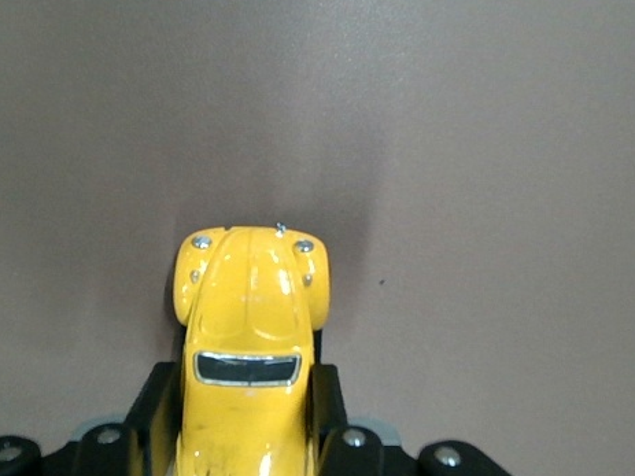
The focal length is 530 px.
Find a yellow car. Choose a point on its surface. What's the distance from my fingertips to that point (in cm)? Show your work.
Where the fingertips would meet: pixel (248, 394), depth ≈ 16.4 cm
Yellow car: pixel (250, 284), depth ≈ 15.3 cm
Forward = object depth - fingertip depth = 15.3 - 16.4 = -1.1 cm
Right of the fingertips ≈ 0.1 cm
Down from the fingertips ≈ -3.6 cm
Straight-line distance = sqrt(forward^2 + right^2 + down^2) = sqrt((-1.1)^2 + 0.1^2 + (-3.6)^2) = 3.8 cm
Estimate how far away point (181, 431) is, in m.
0.152
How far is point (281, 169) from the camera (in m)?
0.176
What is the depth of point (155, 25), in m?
0.172
